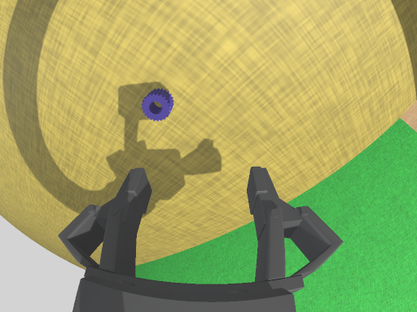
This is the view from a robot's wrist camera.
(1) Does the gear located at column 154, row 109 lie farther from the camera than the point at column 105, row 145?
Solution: no
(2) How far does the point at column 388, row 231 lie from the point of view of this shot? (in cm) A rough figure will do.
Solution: 25 cm
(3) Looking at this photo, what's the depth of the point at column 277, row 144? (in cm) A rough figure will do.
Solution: 19 cm
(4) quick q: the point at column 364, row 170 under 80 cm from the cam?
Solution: yes
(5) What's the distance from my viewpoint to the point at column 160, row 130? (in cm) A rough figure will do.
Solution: 18 cm
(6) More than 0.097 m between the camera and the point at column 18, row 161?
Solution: yes
